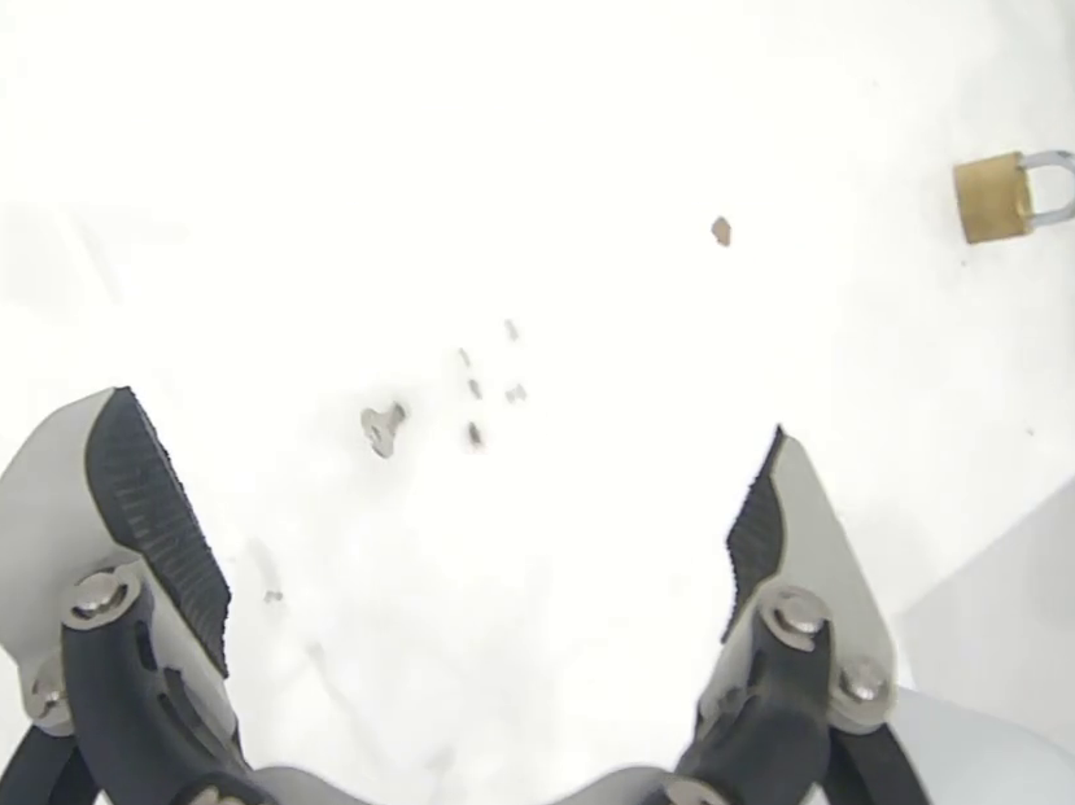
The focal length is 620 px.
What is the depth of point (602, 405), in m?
0.27
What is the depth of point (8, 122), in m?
0.19
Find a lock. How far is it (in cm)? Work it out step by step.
Location: (995, 193)
Opposite edges: (1018, 153), (1033, 228)
Apparent size = sqrt((1033 - 1018)^2 + (228 - 153)^2) = 76 px
True size ≈ 4.0 cm
Distance = focal length * true size / apparent size = 620 * 4.0 / 76 = 32.6 cm
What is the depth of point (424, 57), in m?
0.24
